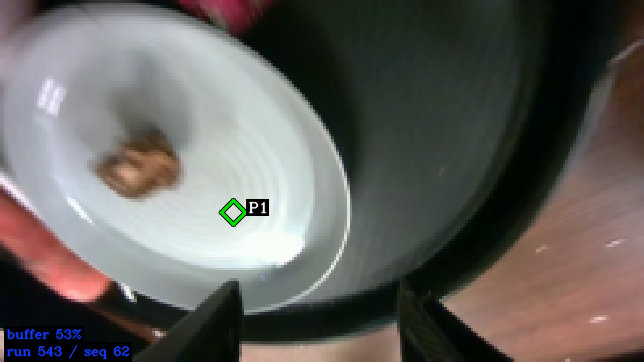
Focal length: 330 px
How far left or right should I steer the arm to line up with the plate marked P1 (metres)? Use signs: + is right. -0.055
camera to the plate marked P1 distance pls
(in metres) 0.203
